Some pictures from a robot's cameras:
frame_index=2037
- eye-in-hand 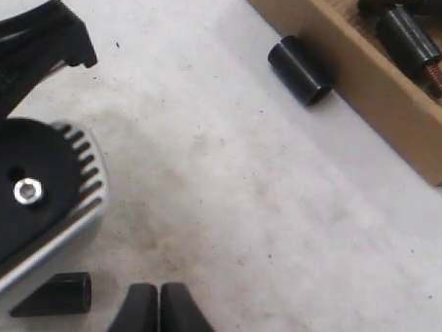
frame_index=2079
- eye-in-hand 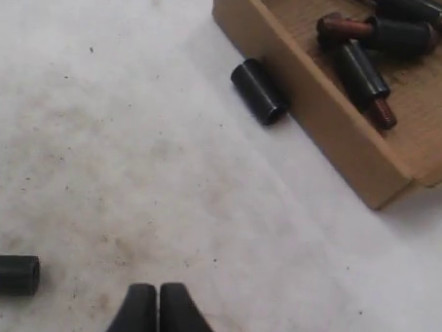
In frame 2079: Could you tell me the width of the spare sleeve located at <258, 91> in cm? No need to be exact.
2 cm
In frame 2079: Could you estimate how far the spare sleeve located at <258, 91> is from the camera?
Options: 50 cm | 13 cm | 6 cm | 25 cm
25 cm
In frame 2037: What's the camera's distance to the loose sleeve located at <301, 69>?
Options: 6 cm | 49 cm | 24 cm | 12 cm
24 cm
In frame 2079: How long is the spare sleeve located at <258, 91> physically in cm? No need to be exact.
4 cm
